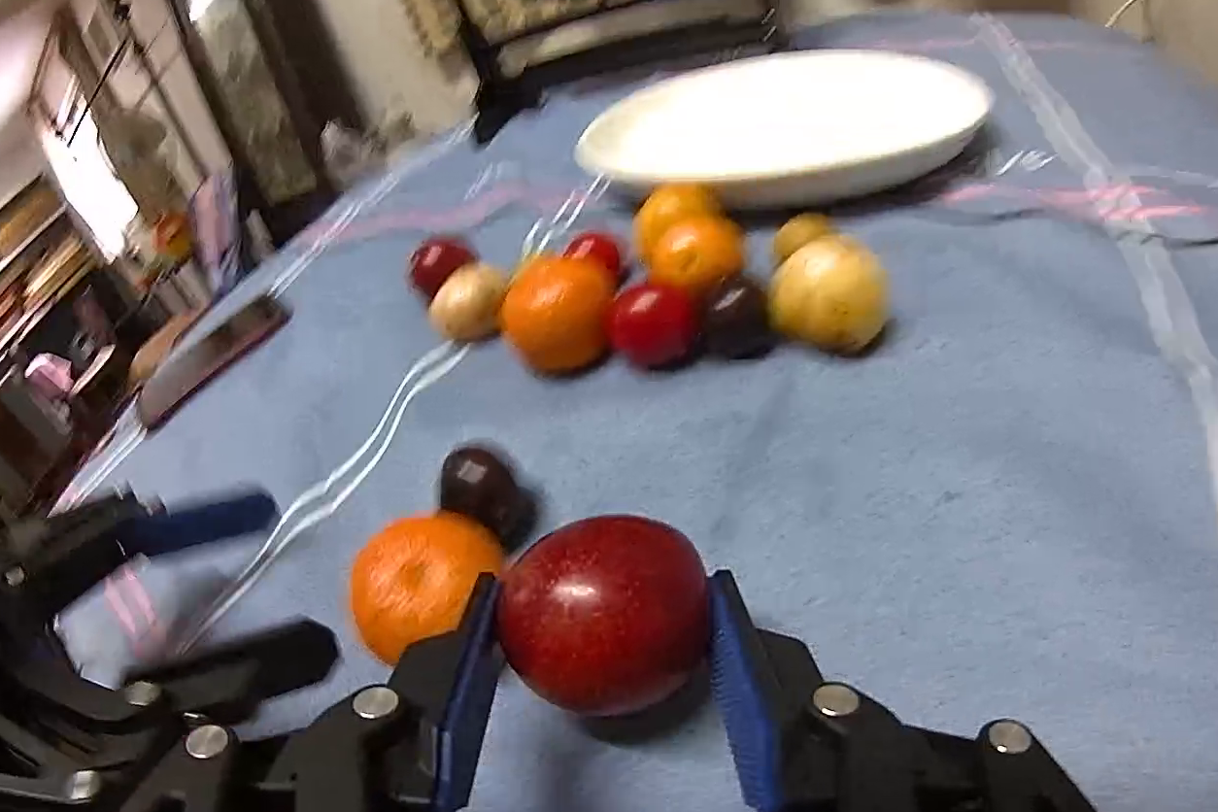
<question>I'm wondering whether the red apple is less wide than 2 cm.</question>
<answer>Nope.</answer>
